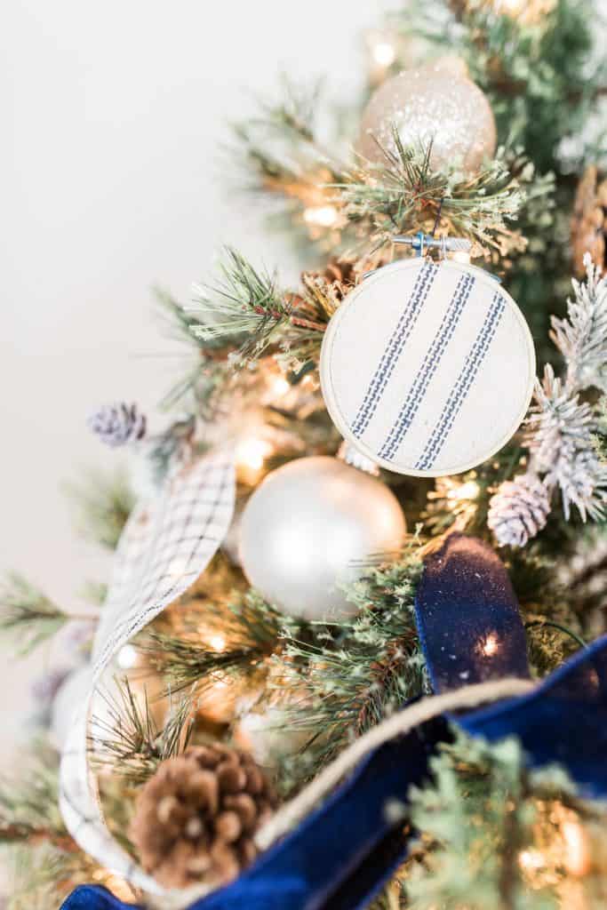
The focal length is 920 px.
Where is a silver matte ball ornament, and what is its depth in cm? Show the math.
Position in the image: (315, 535)
Endpoints: (262, 594), (370, 477)
Span in the image = sqrt((370 - 262)^2 + (594 - 477)^2) = 159 px
True span: about 8.4 cm
Depth = focal length * true span / span in the image = 920 * 8.4 / 159 = 48.6 cm
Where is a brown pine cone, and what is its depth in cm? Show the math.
Position in the image: (201, 817)
Endpoints: (154, 876), (249, 754)
Span in the image = sqrt((249 - 154)^2 + (876 - 754)^2) = 155 px
True span: about 6.3 cm
Depth = focal length * true span / span in the image = 920 * 6.3 / 155 = 37.4 cm
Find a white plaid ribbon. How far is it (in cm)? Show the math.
Position in the image: (128, 610)
Endpoints: (77, 842), (194, 464)
Span in the image = sqrt((194 - 77)^2 + (842 - 464)^2) = 396 px
True span: about 22.3 cm
Depth = focal length * true span / span in the image = 920 * 22.3 / 396 = 51.8 cm
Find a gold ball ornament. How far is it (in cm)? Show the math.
Position in the image: (430, 117)
Endpoints: (363, 114), (494, 121)
Span in the image = sqrt((494 - 363)^2 + (121 - 114)^2) = 131 px
True span: about 7.0 cm
Depth = focal length * true span / span in the image = 920 * 7.0 / 131 = 49.2 cm
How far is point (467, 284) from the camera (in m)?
0.45
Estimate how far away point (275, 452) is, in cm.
58.1
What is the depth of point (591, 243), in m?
0.52
